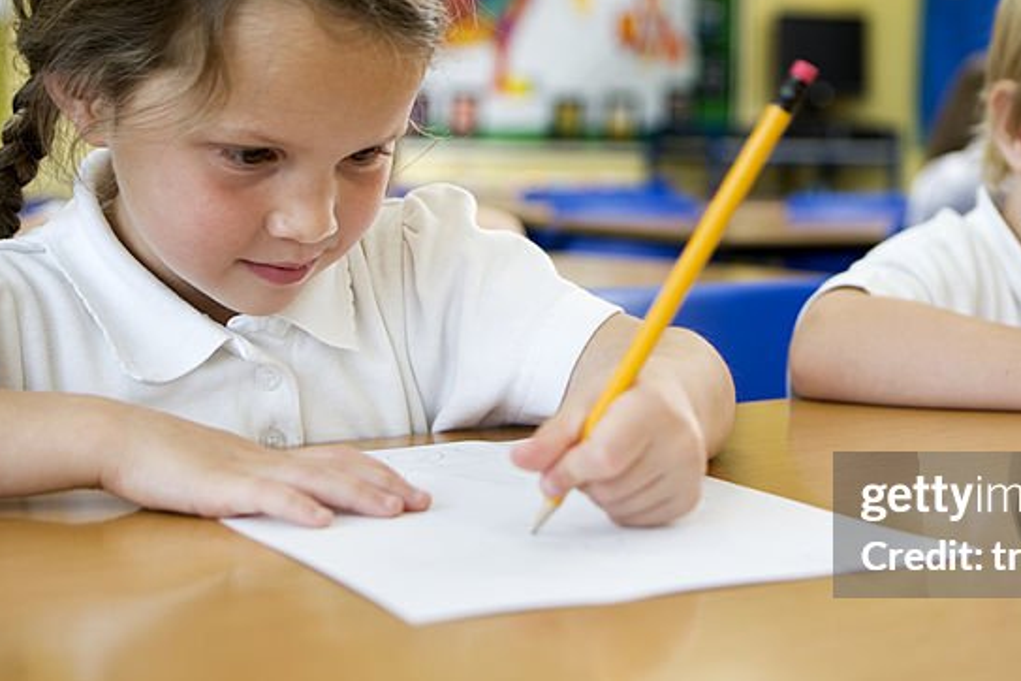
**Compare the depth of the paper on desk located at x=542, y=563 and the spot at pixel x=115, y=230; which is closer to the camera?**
The paper on desk located at x=542, y=563

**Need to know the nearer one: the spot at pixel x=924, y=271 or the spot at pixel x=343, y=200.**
The spot at pixel x=343, y=200

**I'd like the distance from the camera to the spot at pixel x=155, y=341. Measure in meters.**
1.66 meters

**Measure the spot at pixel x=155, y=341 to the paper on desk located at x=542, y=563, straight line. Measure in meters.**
0.35 meters

